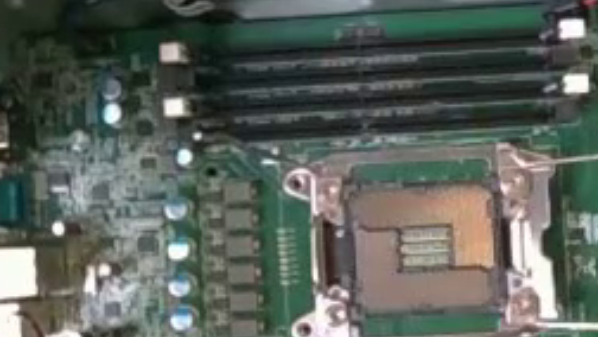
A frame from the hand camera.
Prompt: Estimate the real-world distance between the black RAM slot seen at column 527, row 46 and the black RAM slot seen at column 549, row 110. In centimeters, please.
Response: distance from the black RAM slot seen at column 527, row 46 to the black RAM slot seen at column 549, row 110 is roughly 2.6 cm

